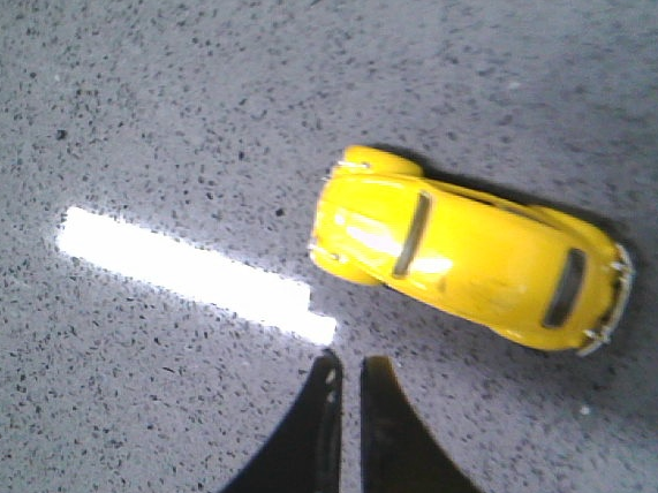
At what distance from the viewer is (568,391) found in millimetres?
209

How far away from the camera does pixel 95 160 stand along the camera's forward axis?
240mm

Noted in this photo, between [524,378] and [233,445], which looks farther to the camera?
[233,445]

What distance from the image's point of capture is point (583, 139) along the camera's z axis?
0.670ft

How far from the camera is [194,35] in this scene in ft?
0.755

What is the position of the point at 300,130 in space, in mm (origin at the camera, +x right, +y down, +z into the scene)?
(-11, -46, 224)

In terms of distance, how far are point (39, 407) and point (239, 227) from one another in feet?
0.386

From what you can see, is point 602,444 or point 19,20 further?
point 19,20

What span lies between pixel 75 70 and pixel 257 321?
129 mm

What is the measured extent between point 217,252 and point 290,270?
32 millimetres

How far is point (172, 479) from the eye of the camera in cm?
23.9

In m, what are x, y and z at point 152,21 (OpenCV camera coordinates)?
(-0.072, -0.092, 0.233)

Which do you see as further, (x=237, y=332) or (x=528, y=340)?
(x=237, y=332)

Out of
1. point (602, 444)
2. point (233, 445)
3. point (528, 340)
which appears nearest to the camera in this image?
point (528, 340)

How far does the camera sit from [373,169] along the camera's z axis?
0.655 feet

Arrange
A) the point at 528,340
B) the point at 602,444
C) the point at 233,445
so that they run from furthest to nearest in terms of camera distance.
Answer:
the point at 233,445
the point at 602,444
the point at 528,340

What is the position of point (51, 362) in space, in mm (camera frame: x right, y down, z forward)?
(-118, 49, 247)

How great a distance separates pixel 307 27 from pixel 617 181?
0.428 feet

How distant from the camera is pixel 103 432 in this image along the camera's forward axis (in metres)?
0.243

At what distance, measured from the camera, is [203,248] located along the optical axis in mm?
233

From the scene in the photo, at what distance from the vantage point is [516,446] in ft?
0.698

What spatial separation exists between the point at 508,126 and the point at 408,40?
50mm

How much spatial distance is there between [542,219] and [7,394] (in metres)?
0.231
